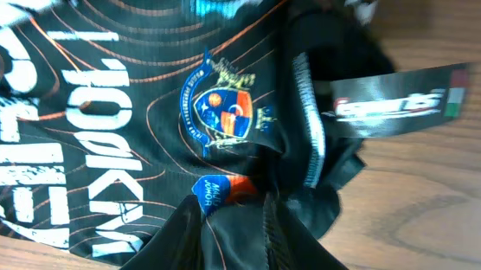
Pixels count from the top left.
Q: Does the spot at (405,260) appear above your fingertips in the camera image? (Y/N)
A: N
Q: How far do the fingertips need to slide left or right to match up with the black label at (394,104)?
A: 0.06 m to the right
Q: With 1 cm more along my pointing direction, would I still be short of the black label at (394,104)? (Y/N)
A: Y
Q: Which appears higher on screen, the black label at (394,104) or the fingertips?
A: the black label at (394,104)
